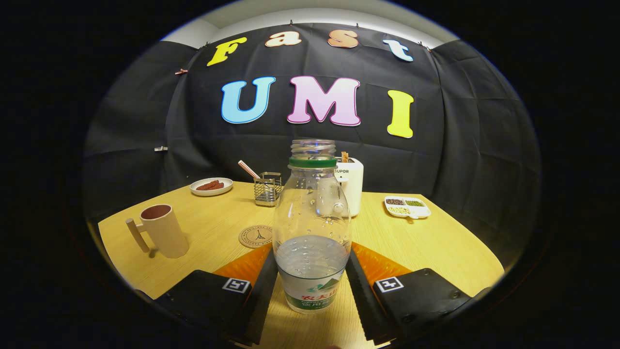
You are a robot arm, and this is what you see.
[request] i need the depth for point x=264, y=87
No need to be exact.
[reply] 25 in
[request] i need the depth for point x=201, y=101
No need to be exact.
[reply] 27 in
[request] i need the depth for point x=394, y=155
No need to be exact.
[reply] 27 in
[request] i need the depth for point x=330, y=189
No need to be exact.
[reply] 4 in
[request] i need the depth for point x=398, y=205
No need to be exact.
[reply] 18 in
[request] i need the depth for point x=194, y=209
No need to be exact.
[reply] 16 in
